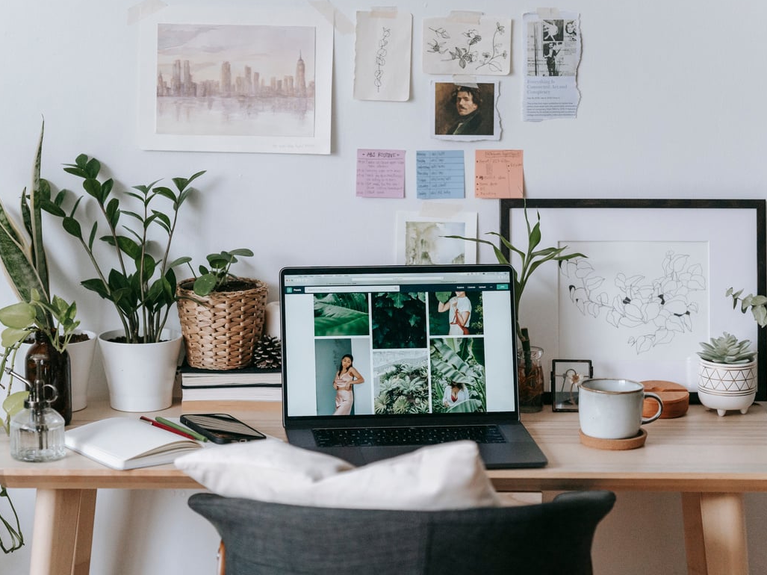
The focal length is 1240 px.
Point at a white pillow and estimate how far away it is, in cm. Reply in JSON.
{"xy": [343, 479], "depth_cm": 143.7}
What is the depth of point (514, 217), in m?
2.094
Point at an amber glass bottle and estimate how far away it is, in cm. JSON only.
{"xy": [51, 372], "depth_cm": 190.9}
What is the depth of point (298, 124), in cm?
207.7
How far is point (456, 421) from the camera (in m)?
1.950
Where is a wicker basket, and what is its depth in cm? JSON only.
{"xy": [221, 325], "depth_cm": 199.1}
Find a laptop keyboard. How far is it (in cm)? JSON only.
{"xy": [408, 436], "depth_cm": 188.7}
